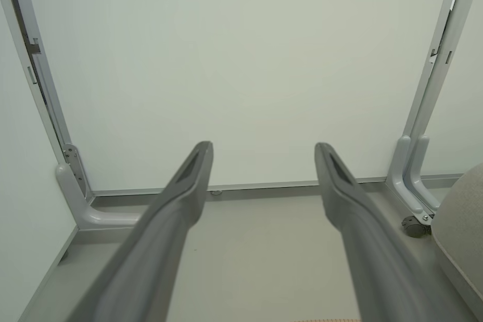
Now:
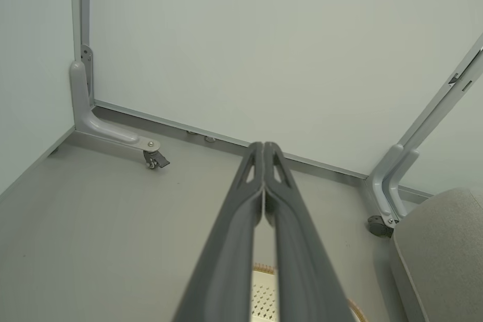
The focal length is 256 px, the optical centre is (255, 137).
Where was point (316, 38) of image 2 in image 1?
[282, 65]
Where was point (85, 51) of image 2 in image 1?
[69, 149]
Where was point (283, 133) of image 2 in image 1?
[285, 163]
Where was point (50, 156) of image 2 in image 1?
[61, 263]
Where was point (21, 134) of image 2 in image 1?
[22, 255]
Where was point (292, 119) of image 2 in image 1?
[288, 146]
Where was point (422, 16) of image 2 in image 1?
[376, 9]
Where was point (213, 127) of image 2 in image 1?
[214, 180]
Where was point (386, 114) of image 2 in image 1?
[380, 111]
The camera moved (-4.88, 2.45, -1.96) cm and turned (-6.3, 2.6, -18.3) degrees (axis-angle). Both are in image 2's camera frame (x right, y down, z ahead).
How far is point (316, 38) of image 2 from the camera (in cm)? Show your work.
Same point in image 1: (282, 65)
Lens distortion: small
With the camera's turn undone = (282, 65) rotated by (6.3, -2.6, 18.3) degrees = (298, 45)
Shift in x = 298 - 316 = -18 px
Pixels from centre = 298 - 255 = 43 px
Depth = (focal length · move right - pixels from centre · move ahead) / shift = (256 · (-4.88) - 43 · (-1.96)) / (-18) = (-1249.28 - (-84.28)) / (-18) = -1165 / (-18) = 64.7 cm
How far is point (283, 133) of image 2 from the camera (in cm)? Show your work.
Same point in image 1: (285, 163)
Lens distortion: small
With the camera's turn undone = (285, 163) rotated by (6.3, -2.6, 18.3) degrees = (268, 141)
Shift in x = 268 - 283 = -15 px
Pixels from centre = 268 - 255 = 13 px
Depth = (focal length · move right - pixels from centre · move ahead) / shift = (256 · (-4.88) - 13 · (-1.96)) / (-15) = (-1249.28 - (-25.48)) / (-15) = -1223.8 / (-15) = 81.6 cm
